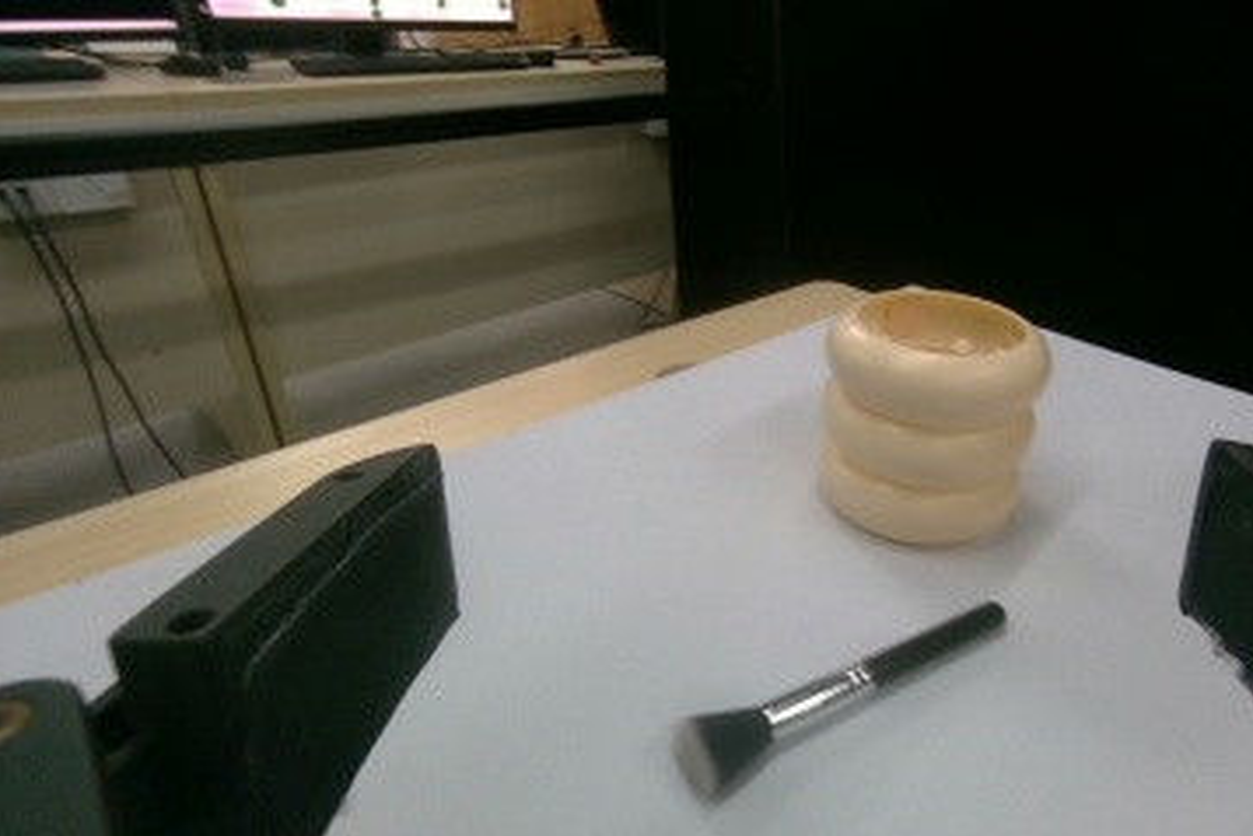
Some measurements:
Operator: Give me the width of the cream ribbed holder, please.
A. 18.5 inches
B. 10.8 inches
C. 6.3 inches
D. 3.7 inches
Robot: D. 3.7 inches
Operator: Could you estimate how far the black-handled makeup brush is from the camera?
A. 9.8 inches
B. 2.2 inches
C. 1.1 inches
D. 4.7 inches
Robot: A. 9.8 inches
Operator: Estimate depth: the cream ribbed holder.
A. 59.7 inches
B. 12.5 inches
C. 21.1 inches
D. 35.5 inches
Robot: B. 12.5 inches
